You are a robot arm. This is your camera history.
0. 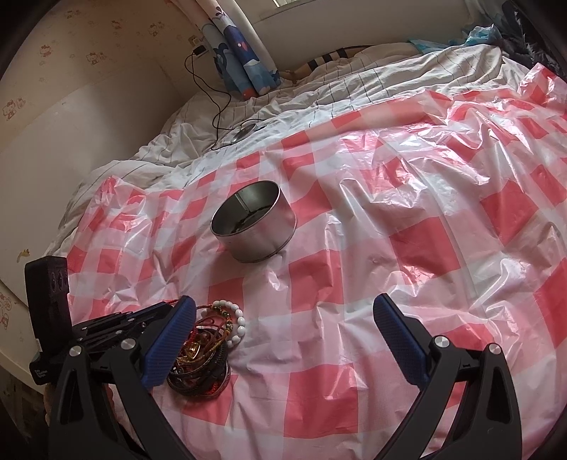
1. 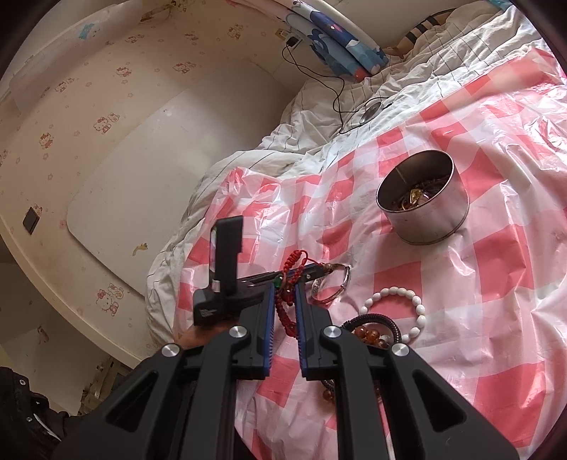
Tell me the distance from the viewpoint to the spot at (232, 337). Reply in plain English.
Looks like 7.3 centimeters.
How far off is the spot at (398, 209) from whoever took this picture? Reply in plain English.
Roughly 22.8 centimeters from the viewpoint.
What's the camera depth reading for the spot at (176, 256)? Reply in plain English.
I'd estimate 51.4 centimeters.
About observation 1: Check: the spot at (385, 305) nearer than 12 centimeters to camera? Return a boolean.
False
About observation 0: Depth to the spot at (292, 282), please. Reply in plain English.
20.9 centimeters, roughly.
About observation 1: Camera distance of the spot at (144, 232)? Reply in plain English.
It's 67.9 centimeters away.
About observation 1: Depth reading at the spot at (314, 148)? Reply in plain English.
I'd estimate 74.9 centimeters.
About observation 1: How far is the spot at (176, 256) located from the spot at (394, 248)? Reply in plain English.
That's roughly 49.8 centimeters.
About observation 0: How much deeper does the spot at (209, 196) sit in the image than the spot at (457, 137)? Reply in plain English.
Roughly 21.1 centimeters.
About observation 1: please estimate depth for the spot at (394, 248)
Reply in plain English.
The depth is 21.9 centimeters.
